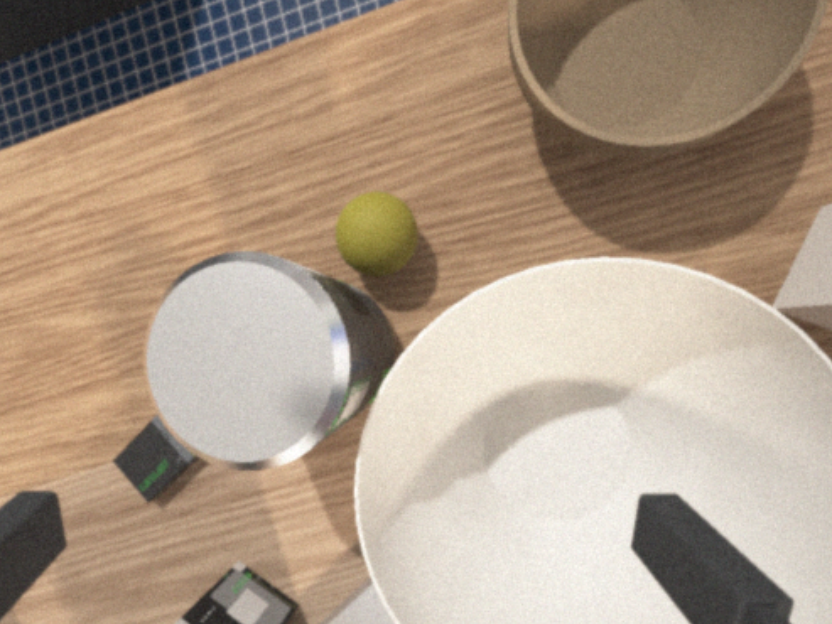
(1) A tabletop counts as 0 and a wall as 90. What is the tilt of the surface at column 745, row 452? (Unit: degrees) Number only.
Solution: 60
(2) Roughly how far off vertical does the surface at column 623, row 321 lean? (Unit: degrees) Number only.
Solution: 30
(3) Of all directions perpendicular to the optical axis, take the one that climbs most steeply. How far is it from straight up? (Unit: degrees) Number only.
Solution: 84
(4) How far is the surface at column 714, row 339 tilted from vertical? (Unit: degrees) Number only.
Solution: 26
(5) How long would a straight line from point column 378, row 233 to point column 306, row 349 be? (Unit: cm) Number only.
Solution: 9
